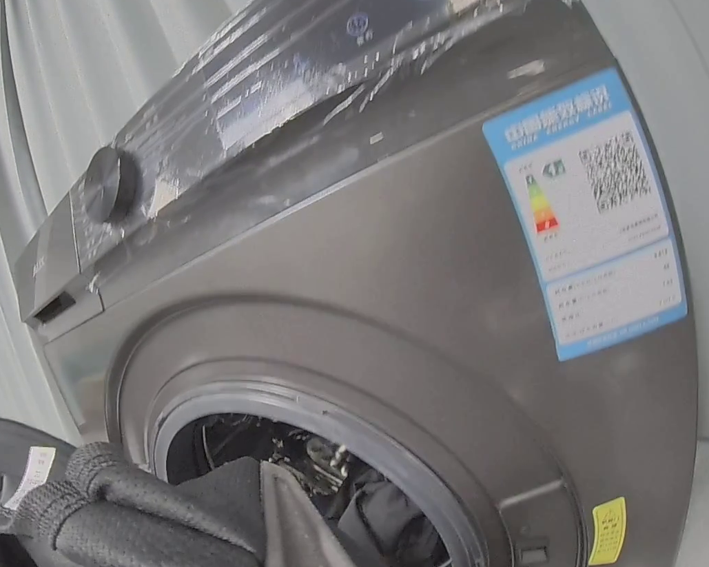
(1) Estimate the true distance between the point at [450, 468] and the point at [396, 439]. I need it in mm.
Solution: About 38 mm
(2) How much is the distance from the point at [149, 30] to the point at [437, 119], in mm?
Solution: About 1023 mm
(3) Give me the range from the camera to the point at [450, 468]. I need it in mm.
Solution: About 207 mm
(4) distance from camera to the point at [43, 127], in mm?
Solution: About 873 mm
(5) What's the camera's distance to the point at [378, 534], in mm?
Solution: About 372 mm
